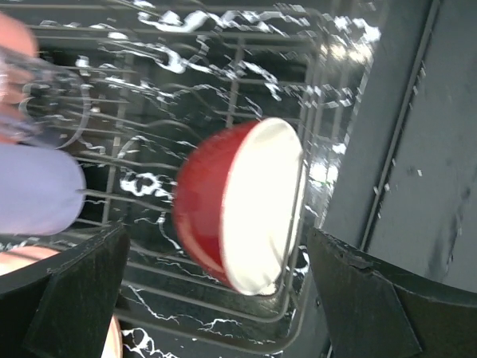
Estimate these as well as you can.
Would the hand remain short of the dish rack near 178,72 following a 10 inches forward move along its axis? Nope
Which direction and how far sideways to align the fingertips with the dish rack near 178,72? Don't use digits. Left two inches
